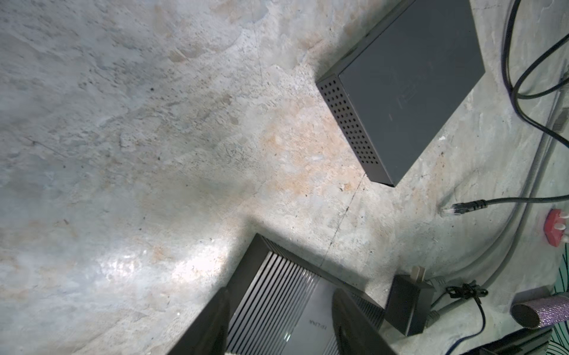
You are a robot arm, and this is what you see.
**Question:** In gripper-forward terms, how far away is the power adapter at pixel [412, 293] from the tips (inches)? Number only.
**Answer:** 2.9

